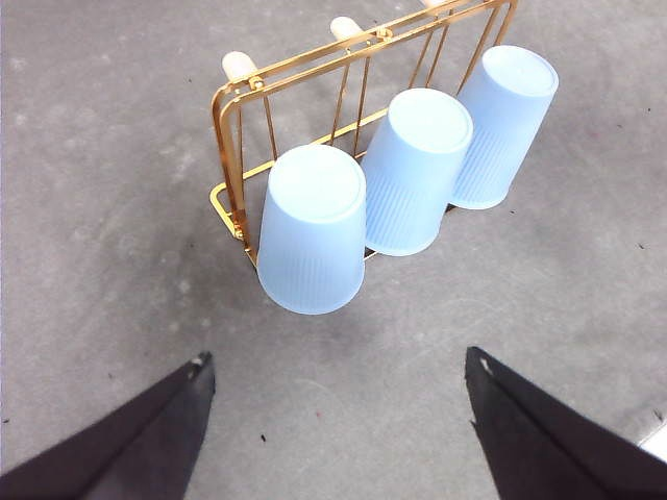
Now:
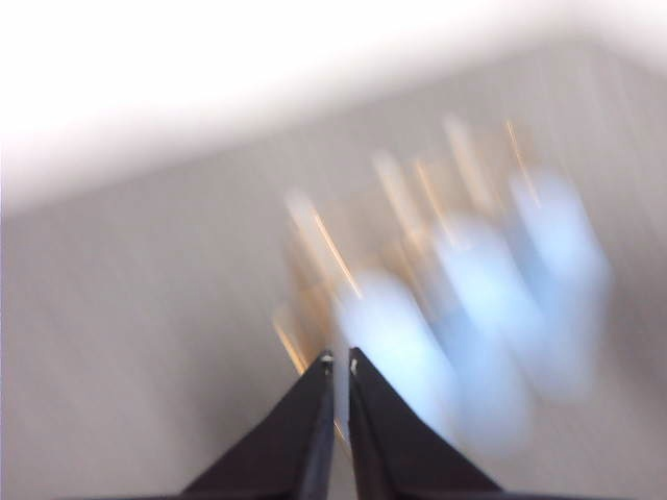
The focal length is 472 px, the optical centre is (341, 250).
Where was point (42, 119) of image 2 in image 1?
out of view
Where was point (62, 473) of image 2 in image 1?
out of view
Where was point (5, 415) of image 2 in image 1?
out of view
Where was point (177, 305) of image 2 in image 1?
[85, 151]
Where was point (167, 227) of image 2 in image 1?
[67, 55]
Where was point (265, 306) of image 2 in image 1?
[191, 157]
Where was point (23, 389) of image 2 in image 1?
out of view
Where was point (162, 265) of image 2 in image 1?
[63, 102]
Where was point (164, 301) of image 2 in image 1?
[68, 146]
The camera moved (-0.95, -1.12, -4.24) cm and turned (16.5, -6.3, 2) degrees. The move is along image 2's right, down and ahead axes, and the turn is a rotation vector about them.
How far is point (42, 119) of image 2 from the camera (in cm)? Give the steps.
Match in image 1: out of view, so can't triangulate
Depth: about 63.8 cm
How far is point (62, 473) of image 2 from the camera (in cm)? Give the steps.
Match in image 1: out of view, so can't triangulate
Depth: about 39.4 cm
